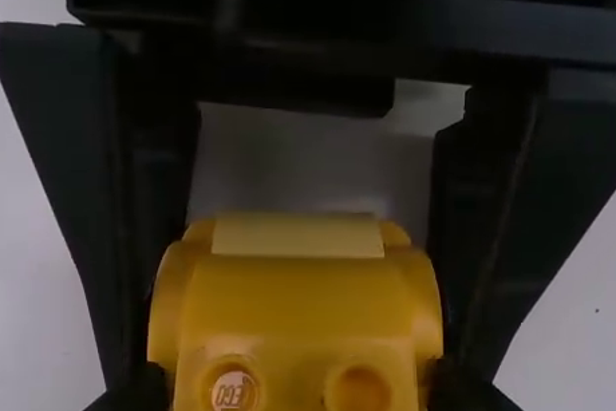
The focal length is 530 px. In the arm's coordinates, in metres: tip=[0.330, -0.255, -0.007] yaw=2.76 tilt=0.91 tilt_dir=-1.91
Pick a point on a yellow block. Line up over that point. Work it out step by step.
Yellow block: pixel (295, 348)
Going straight down, the gripper lands at: (299, 388)
Error right in the picture ≈ 0.000 m
Error up in the picture ≈ 0.004 m
Picture right, in the arm's axes = (cos(yaw), sin(yaw)) = (cos(2.76), sin(2.76)) = (-0.928, 0.372)
Picture up, in the arm's axes = (-sin(yaw), cos(yaw)) = (-0.372, -0.928)
Move = error right × picture right + error up × picture up = 0.000 × (-0.928, 0.372) + 0.004 × (-0.372, -0.928) = (-0.001, -0.004) m
New position = tip + move = (0.330, -0.255) + (-0.001, -0.004) = (0.329, -0.259) m
Distance to move = √((-0.001)² + (-0.004)²) = 0.004 m
Lined up already (within 0.02 m)? 0.004 < 0.02, so yes
